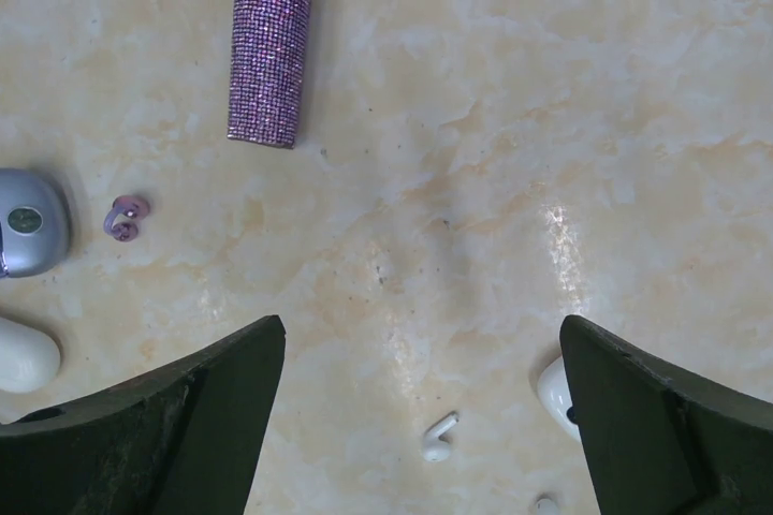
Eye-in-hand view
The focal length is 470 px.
Distance from the claw tips to the purple earbud at (128, 206) is estimated at 8.8 inches.
The side of the gripper that the purple case at (258, 53) is on is the left.
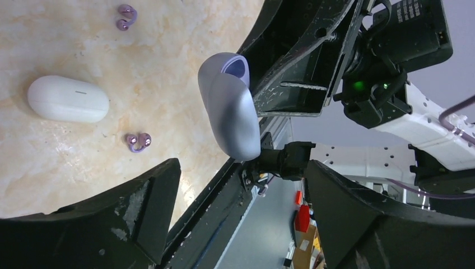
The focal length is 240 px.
Distance from the claw tips to the purple earbud at (144, 139) is estimated at 7.9 inches.
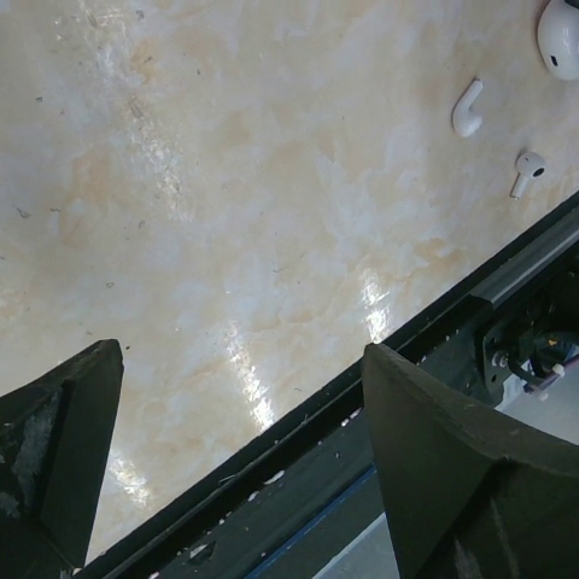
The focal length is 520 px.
Distance from the claw tips to the white charging case at (572, 30) is estimated at 11.5 inches.
